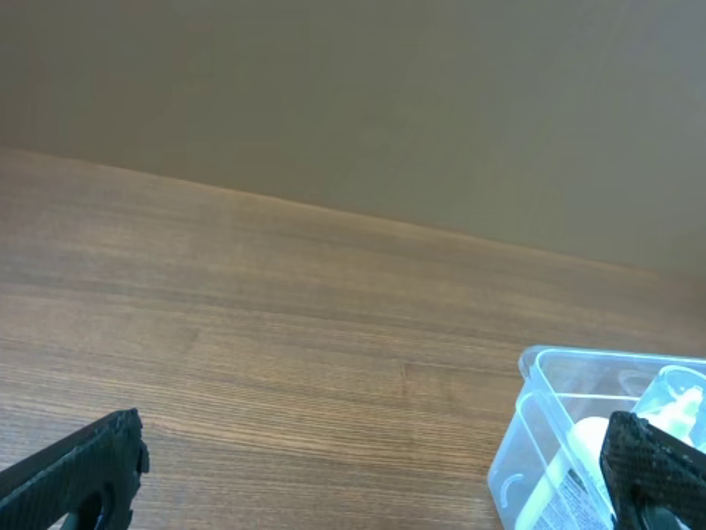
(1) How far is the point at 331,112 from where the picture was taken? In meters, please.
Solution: Roughly 0.552 meters from the viewpoint.
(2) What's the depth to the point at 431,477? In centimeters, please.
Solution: About 29.6 centimeters.
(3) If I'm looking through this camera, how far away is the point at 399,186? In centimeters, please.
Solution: Close to 59.8 centimeters.
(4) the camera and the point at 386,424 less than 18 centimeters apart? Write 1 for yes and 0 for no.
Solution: 0
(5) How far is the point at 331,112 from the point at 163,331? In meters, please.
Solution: About 0.317 meters apart.
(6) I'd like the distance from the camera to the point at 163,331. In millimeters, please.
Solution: 361 millimeters, roughly.
